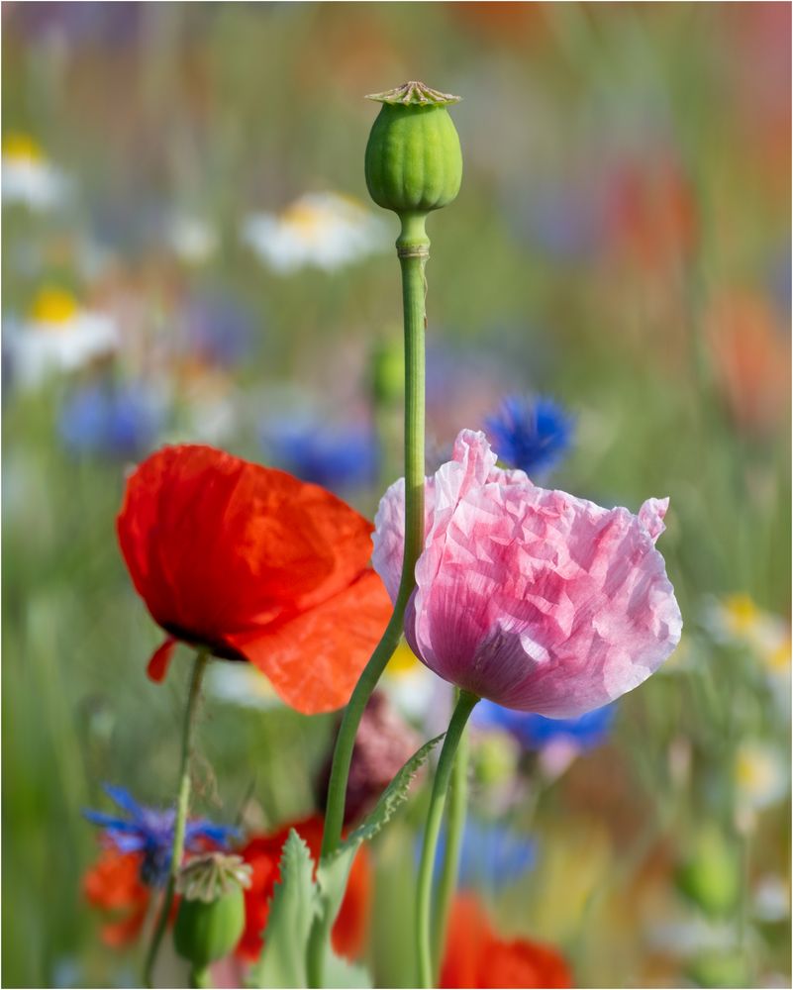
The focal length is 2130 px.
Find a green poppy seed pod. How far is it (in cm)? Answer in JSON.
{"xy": [413, 151], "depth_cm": 45.7}
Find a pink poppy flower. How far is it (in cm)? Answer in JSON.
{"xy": [530, 587], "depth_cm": 48.9}
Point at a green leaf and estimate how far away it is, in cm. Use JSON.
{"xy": [361, 834], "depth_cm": 47.2}
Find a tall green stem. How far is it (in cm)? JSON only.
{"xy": [416, 516], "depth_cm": 47.7}
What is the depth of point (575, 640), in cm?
48.7
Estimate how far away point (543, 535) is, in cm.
48.7
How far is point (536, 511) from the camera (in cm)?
48.8
